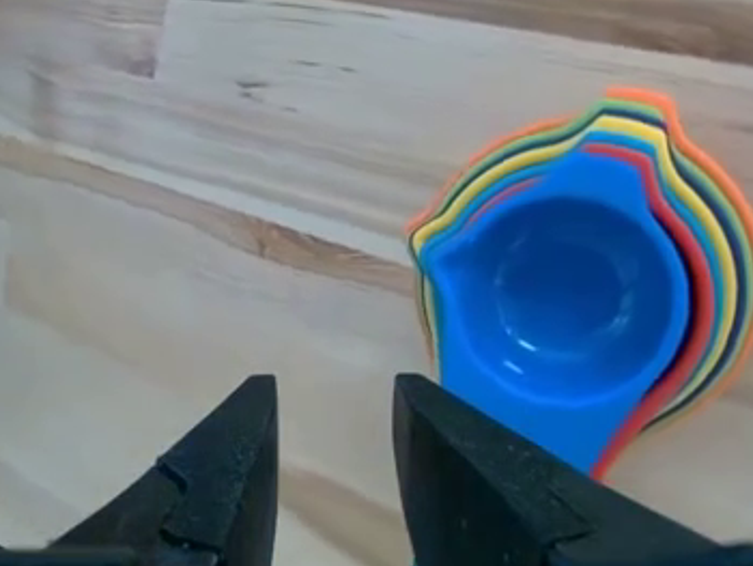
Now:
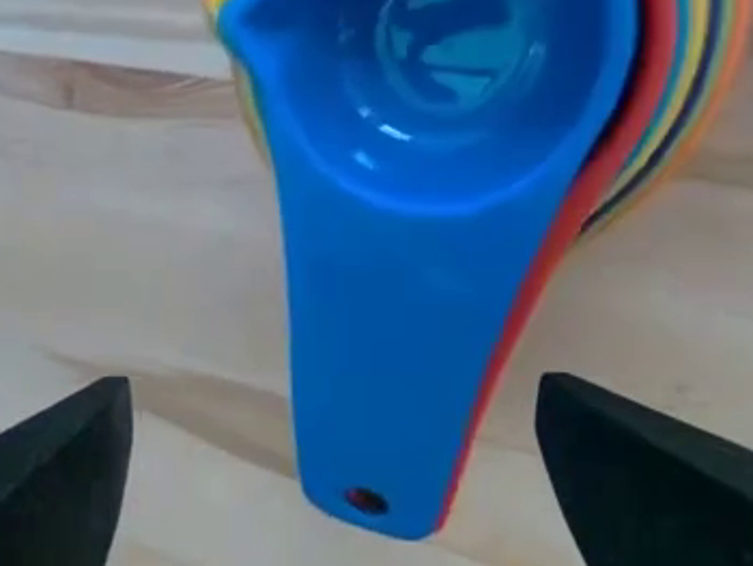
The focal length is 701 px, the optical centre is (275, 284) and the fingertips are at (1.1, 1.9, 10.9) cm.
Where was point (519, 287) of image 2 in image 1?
[597, 463]
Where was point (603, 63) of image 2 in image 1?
[665, 334]
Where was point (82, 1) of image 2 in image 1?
[286, 183]
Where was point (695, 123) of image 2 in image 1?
[728, 370]
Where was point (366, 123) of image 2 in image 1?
[509, 338]
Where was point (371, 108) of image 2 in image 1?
[513, 329]
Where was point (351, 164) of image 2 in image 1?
[497, 363]
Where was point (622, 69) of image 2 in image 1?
[677, 340]
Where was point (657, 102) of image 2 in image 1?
[699, 359]
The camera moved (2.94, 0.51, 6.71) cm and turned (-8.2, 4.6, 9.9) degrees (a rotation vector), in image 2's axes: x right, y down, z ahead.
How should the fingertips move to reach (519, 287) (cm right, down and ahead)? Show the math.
Match in image 1: (597, 463)
Lens distortion: small, but the parallax is too slight for a reliable depth
Estimated depth ≈ 11.3 cm
Right of the camera = (x - centre x) * depth / focal length = (519 - 275) * 11.3 / 701 = 3.9 cm
Down from the camera = (y - centre y) * depth / focal length = (287 - 284) * 11.3 / 701 = 0.0 cm
From the fingertips = (right, down, depth) - fingertips = (3.9, 0.0, 11.3) - (1.1, 1.9, 10.9) = (2.8, -1.9, 0.4) cm
If I closed now, would that point be between the fingertips? maybe
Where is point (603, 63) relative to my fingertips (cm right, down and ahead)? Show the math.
Match in image 1: (665, 334)
Lens distortion: small
Without the rotation = (665, 334) rotated by (8.2, -4.6, -9.9) degrees = (591, 173)
Shift in y = 173 - 63 = 110 px
Pixels from centre = 173 - 284 = -111 px
Depth = (focal length * move down - pixels from centre * move ahead) / shift = (701 * 0.51 - (-111) * 6.71) / 110 = (357.51 - (-744.81)) / 110 = 1102.32 / 110 = 10.0 cm
Right of the camera = (x - centre x) * depth / focal length = (603 - 275) * 10.0 / 701 = 4.7 cm
Down from the camera = (y - centre y) * depth / focal length = (63 - 284) * 10.0 / 701 = -3.2 cm
From the fingertips = (right, down, depth) - fingertips = (4.7, -3.2, 10.0) - (1.1, 1.9, 10.9) = (3.6, -5.1, -0.9) cm
If I closed now, would that point be between the fingertips? no
